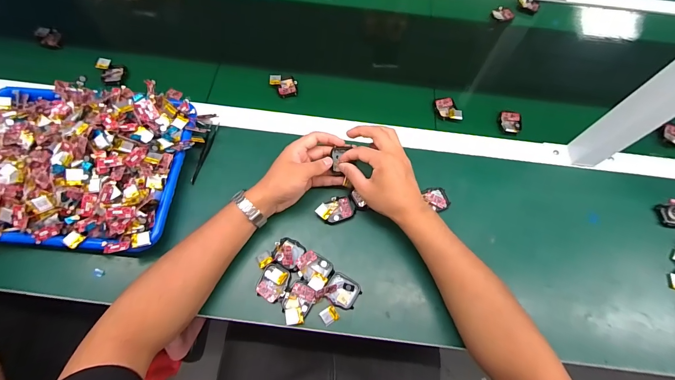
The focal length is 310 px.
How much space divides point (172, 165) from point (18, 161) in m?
0.194

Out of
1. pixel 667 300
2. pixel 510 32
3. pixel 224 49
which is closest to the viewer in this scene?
pixel 667 300

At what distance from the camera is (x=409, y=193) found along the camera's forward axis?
1.339ft

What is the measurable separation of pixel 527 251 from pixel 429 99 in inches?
11.79

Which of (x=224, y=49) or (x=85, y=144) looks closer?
(x=85, y=144)

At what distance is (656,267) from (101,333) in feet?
2.360

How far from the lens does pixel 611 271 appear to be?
443mm

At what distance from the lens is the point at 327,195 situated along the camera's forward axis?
48.2cm

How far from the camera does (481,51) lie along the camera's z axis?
2.909 feet

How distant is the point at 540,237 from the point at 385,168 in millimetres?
262

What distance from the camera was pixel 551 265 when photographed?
448 millimetres

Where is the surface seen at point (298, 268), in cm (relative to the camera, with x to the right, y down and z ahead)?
(-5.3, 10.6, 42.4)

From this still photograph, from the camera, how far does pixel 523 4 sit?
2.223 ft

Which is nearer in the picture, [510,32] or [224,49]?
[510,32]

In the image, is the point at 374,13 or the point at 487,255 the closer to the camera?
the point at 487,255

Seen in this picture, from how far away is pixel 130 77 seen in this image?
56.8 centimetres

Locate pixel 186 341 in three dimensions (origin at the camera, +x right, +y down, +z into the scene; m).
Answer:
(-0.461, 0.463, 0.961)

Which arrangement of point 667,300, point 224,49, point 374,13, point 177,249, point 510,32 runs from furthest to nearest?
point 224,49, point 374,13, point 510,32, point 667,300, point 177,249

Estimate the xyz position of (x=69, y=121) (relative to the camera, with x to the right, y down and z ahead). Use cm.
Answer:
(-37.9, -9.7, 44.5)

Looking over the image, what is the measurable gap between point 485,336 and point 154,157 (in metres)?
0.486

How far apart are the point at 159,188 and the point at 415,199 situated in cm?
35.8

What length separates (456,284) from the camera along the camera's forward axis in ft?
1.234

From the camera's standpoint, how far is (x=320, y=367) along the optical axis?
0.559 m
